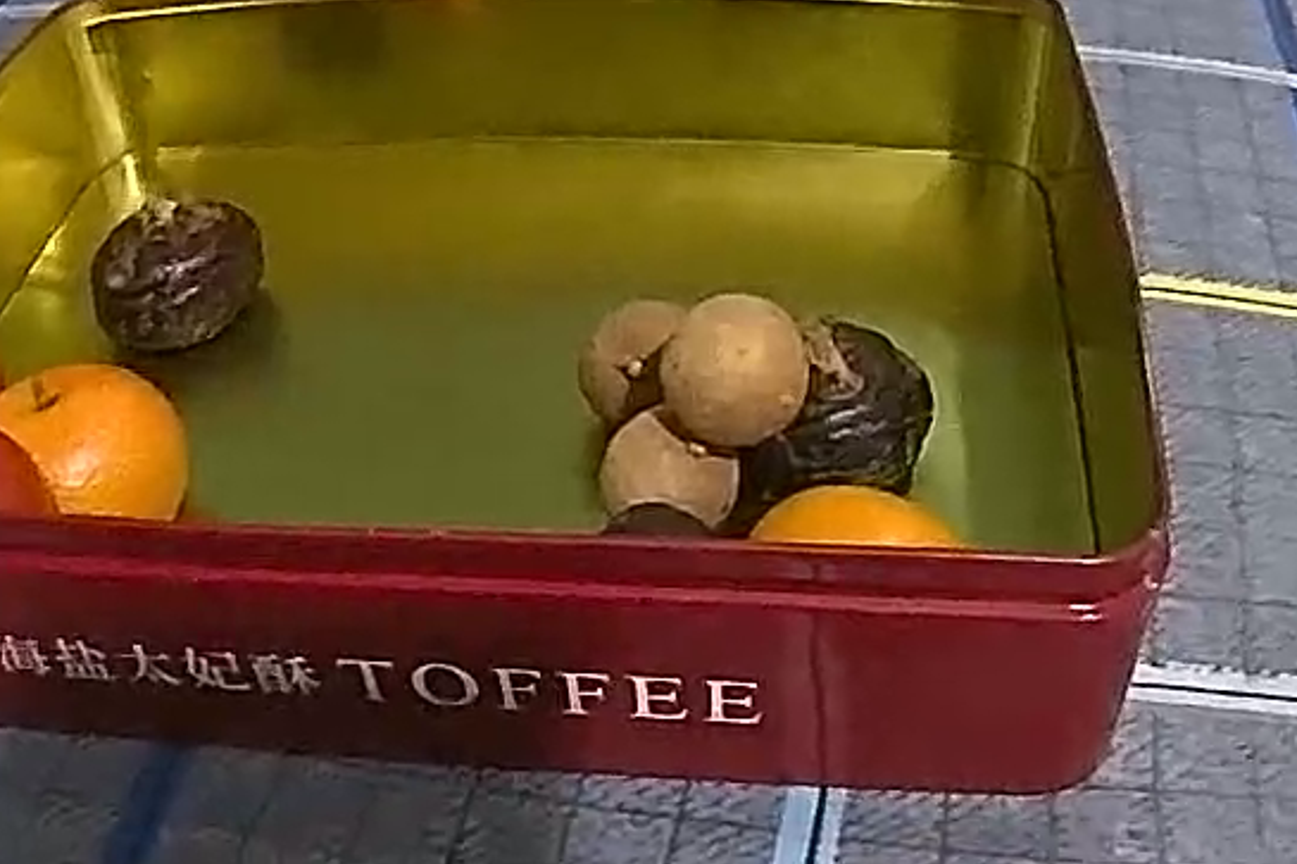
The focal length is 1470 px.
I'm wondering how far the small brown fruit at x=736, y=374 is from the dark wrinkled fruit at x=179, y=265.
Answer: around 133 millimetres
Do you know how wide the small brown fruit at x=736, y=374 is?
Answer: around 24 millimetres
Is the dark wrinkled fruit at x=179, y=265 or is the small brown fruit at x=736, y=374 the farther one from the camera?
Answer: the dark wrinkled fruit
